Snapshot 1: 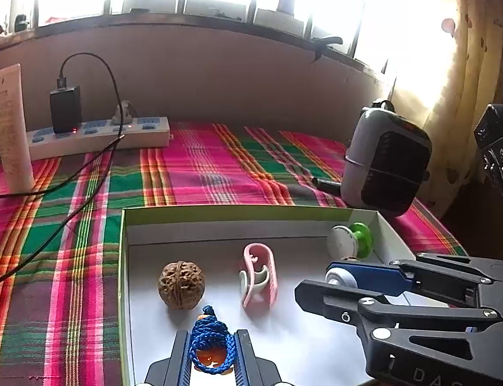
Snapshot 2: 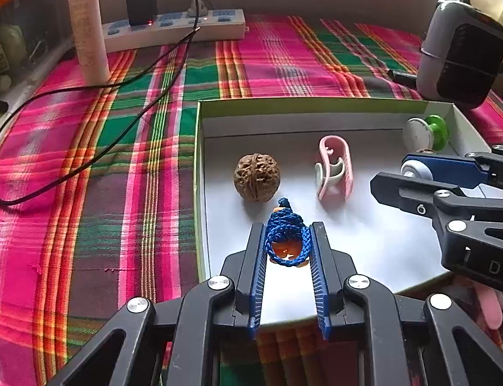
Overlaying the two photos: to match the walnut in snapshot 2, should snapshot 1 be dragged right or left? Right.
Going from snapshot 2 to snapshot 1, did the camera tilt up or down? Up.
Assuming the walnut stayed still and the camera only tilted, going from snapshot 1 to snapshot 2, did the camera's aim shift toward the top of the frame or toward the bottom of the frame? Toward the bottom of the frame.
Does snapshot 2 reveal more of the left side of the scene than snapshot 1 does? Yes.
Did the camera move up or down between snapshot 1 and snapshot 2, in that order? Down.
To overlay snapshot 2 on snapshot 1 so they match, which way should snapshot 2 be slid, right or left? Left.
